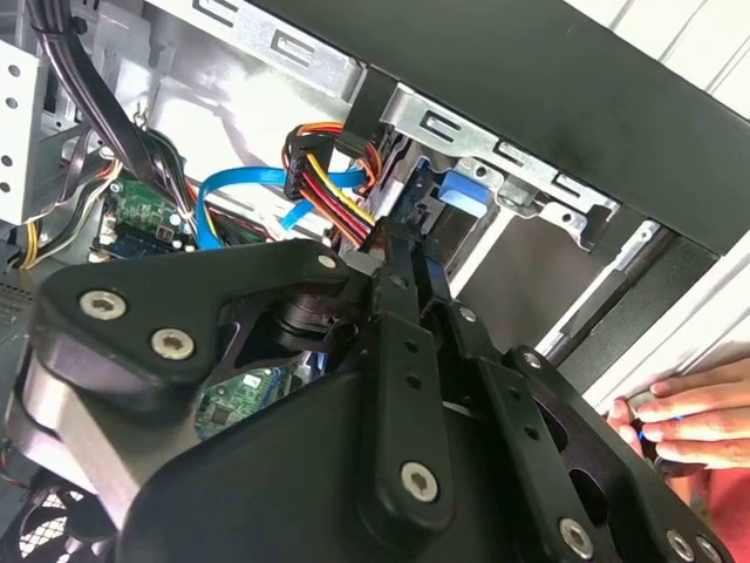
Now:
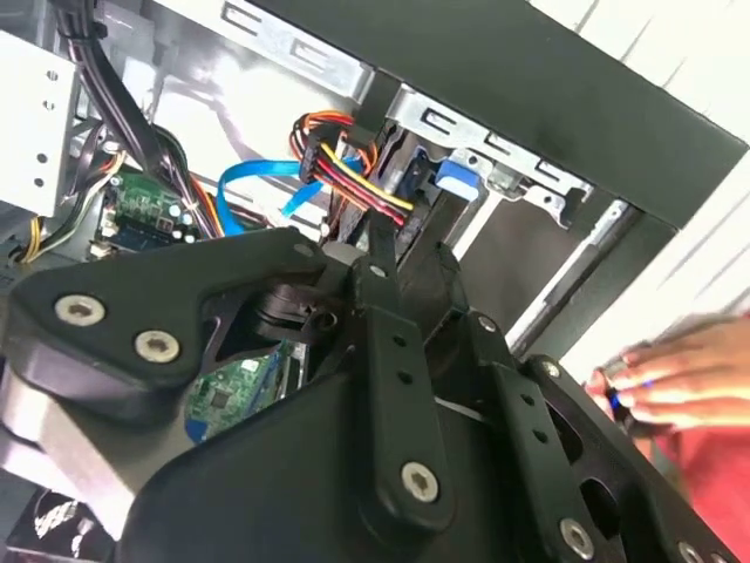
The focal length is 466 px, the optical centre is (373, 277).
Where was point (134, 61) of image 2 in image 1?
[130, 63]
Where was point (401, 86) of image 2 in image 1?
[397, 86]
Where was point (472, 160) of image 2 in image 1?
[480, 171]
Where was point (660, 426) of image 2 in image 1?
[690, 465]
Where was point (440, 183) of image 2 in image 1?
[443, 197]
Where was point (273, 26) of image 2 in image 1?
[251, 16]
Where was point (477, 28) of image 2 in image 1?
[485, 19]
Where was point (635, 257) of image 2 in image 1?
[668, 286]
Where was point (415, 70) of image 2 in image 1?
[412, 68]
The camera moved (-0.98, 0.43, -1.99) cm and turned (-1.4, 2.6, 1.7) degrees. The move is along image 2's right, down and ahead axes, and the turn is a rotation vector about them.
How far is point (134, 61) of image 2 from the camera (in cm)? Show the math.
In image 1: (130, 63)
Lens distortion: small
Corrected for the turn = (130, 63) rotated by (1.4, -2.6, -1.7) degrees = (93, 51)
Parallax in x = 93 - 134 = -41 px
Pixels from centre = 93 - 373 = -280 px
Depth = (focal length * move right - pixels from centre * move ahead) / parallax = (466 * (-0.98) - (-280) * (-1.99)) / (-41) = (-456.68 - 557.2) / (-41) = -1013.88 / (-41) = 24.7 cm
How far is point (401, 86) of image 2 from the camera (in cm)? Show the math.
In image 1: (397, 86)
Lens distortion: small
Corrected for the turn = (397, 86) rotated by (1.4, -2.6, -1.7) degrees = (370, 72)
Parallax in x = 370 - 401 = -31 px
Pixels from centre = 370 - 373 = -3 px
Depth = (focal length * move right - pixels from centre * move ahead) / parallax = (466 * (-0.98) - (-3) * (-1.99)) / (-31) = (-456.68 - 5.97) / (-31) = -462.65 / (-31) = 14.9 cm
